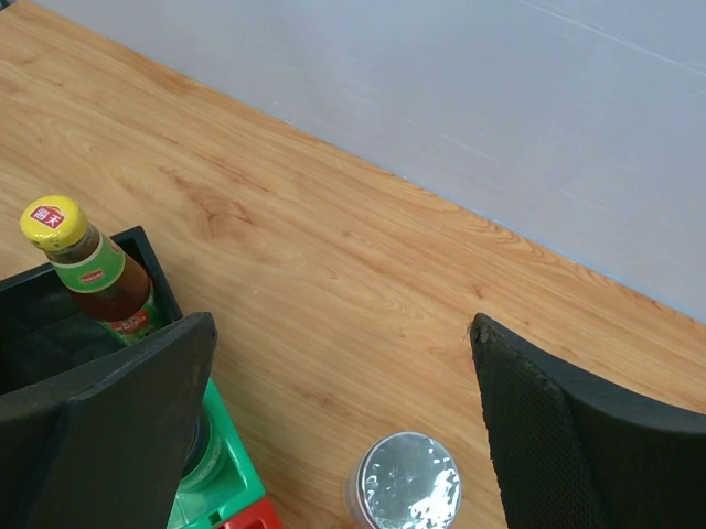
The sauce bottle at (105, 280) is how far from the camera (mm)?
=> It's 317 mm away.
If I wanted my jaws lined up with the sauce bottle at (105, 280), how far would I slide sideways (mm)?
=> Probably 163 mm left.
